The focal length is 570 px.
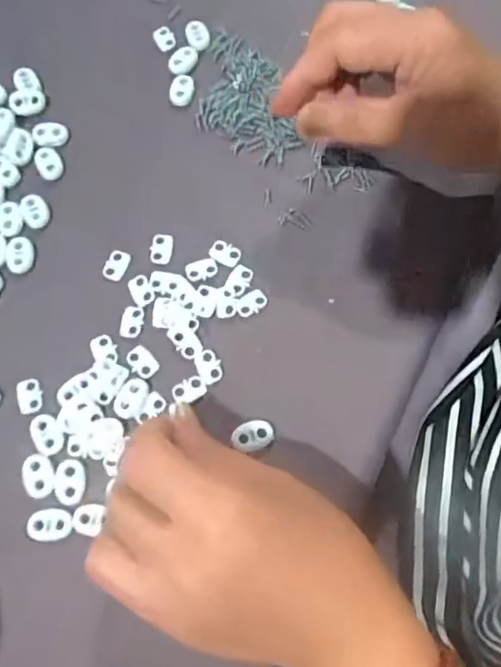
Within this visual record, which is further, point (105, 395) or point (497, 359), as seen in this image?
point (497, 359)

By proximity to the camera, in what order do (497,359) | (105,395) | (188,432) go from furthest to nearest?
(497,359), (105,395), (188,432)

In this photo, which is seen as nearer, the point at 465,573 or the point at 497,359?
the point at 465,573

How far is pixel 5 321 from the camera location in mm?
326

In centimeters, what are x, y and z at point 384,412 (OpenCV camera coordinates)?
(7.3, 4.3, 31.0)

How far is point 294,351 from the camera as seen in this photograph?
1.057ft

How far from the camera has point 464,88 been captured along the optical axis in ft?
0.842

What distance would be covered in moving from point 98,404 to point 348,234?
176 millimetres

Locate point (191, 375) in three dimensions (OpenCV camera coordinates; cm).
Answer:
(-3.3, 2.3, 31.6)

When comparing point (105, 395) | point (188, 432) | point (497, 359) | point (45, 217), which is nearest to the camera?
point (188, 432)

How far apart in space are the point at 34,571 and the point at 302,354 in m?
0.177

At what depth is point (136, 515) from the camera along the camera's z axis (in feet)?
0.759

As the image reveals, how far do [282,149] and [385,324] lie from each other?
13.0cm

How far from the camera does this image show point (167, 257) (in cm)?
33.8

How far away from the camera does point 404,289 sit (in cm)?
33.1

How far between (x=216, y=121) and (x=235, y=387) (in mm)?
175

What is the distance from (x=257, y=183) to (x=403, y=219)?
0.306 ft

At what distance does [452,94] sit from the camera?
25.7cm

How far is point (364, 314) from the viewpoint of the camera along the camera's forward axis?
12.83 inches

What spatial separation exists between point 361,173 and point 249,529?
0.231 metres

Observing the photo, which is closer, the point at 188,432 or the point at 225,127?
the point at 188,432

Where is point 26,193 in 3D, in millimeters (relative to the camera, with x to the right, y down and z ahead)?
(-138, -87, 350)

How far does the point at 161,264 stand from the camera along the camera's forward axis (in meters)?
0.336
